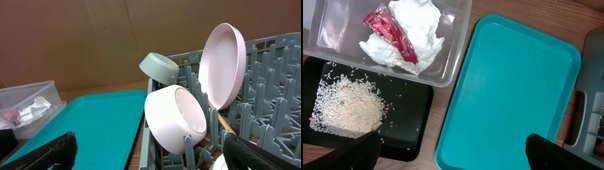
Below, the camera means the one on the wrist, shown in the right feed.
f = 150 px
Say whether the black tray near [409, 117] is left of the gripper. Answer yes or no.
Yes.

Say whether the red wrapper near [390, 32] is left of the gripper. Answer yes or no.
Yes.

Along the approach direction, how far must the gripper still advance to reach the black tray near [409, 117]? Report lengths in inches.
9.1in.

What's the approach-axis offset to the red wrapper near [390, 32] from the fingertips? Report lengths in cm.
27.6cm.

